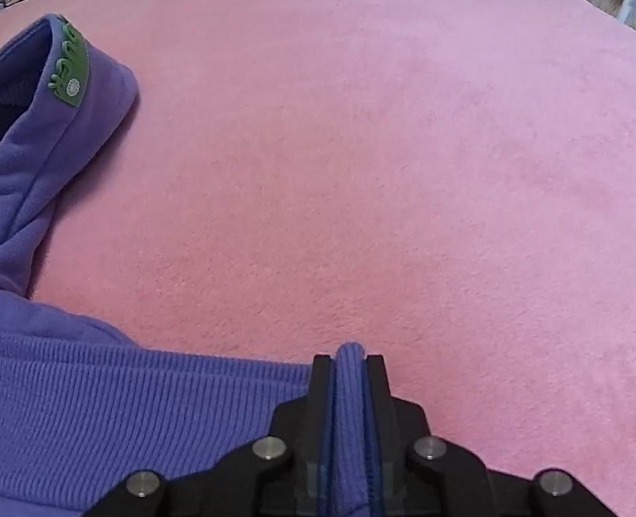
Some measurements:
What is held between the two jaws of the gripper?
A fold of ribbed fabric
Tell me: point (x=215, y=185) or point (x=102, y=417), which is nearer the camera?
Point (x=102, y=417).
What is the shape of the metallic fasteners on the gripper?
The metallic fasteners are round.
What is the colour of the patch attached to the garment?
Green
